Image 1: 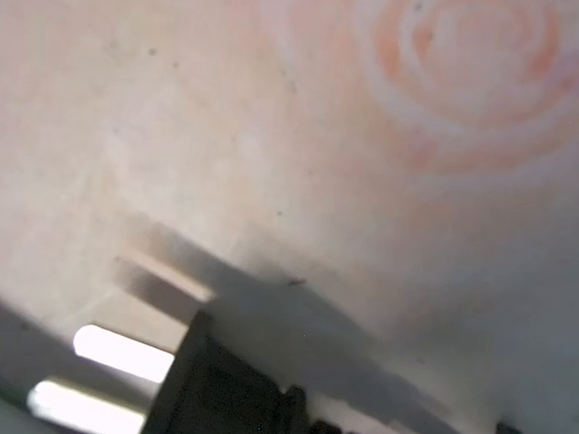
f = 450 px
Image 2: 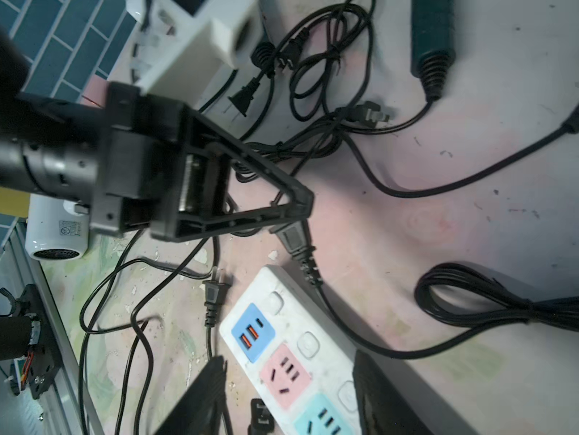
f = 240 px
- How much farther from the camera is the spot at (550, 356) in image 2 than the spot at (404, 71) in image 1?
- 3.3 in
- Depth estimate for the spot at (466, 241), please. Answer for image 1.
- 3.0 in
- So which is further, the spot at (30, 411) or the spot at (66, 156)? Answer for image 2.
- the spot at (30, 411)
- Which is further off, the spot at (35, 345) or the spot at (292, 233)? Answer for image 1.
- the spot at (35, 345)
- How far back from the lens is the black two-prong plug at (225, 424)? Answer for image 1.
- 3.3 in
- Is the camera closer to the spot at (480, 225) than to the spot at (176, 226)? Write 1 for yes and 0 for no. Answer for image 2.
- 0
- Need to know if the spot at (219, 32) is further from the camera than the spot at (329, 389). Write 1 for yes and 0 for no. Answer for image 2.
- 0
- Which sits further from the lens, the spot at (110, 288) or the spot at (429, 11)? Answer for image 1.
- the spot at (110, 288)
